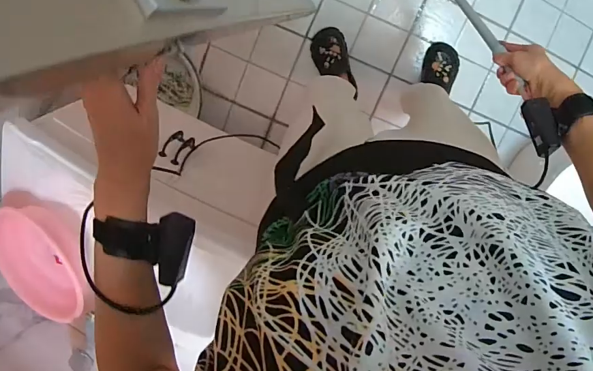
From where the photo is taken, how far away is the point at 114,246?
1.195 ft

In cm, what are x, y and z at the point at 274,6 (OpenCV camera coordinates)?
(-8.3, -55.0, 123.4)

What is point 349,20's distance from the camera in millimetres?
1232

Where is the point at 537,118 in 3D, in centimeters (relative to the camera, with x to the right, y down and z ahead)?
(27.6, -7.0, 42.4)

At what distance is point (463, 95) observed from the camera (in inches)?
49.53

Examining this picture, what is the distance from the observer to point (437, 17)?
1.189 m

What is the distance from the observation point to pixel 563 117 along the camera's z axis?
1.389ft

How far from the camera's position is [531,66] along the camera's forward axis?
477 mm

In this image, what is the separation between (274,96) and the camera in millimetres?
1357

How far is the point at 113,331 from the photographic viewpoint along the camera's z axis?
1.249 feet

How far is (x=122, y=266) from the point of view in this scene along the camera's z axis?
365 millimetres
